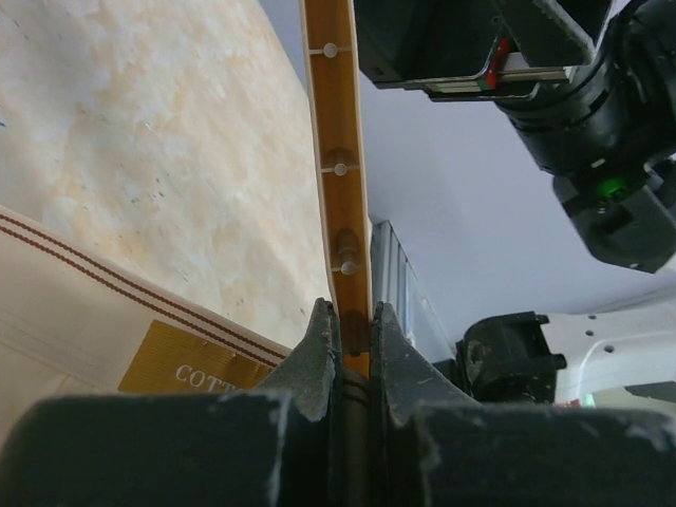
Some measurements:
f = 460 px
**How far does the spot at pixel [430, 294] lie from the point of view of this shot?**
762 millimeters

**Compute the depth of the spot at pixel [247, 368] in camera coordinates.**
160 millimeters

**Which of the two, the spot at pixel [119, 270] or the spot at pixel [545, 123], is further from the camera?**
The spot at pixel [545, 123]

